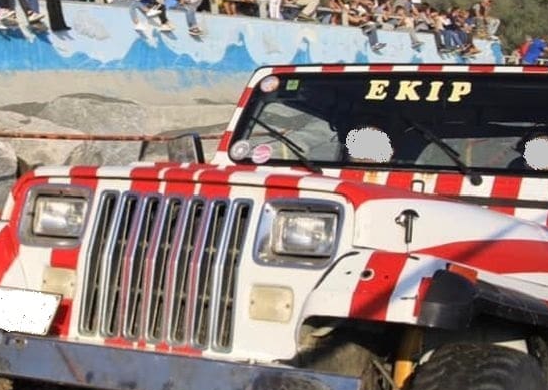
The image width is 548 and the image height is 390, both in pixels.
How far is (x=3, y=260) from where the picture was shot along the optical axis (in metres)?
4.69

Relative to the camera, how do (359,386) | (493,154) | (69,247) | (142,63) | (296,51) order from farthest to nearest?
(296,51), (142,63), (493,154), (69,247), (359,386)

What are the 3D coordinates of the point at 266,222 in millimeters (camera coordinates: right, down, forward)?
(-23, 88, 4238)

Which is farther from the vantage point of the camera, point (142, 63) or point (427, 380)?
point (142, 63)

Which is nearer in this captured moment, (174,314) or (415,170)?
(174,314)

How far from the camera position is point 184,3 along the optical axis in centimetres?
2003

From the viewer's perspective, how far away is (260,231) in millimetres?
4235

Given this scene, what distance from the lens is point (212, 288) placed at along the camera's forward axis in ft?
13.9

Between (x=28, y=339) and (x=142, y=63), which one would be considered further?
(x=142, y=63)

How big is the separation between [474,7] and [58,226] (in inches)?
1020

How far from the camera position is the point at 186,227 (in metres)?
4.33

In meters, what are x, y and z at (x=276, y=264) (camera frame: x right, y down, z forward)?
(0.01, 0.22, 4.18)

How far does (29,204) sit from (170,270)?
741mm

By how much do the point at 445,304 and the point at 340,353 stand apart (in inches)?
17.9

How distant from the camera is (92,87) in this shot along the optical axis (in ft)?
58.2

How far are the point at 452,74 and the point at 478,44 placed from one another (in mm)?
23355

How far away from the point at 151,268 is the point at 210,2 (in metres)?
17.3

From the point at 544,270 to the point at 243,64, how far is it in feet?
54.4

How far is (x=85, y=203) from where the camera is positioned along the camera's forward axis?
4.58m

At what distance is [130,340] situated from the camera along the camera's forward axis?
4340mm

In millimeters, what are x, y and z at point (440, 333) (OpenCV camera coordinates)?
(554, 460, 4374)

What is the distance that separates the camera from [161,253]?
4343mm

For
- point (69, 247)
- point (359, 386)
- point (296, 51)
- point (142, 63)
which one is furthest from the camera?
point (296, 51)
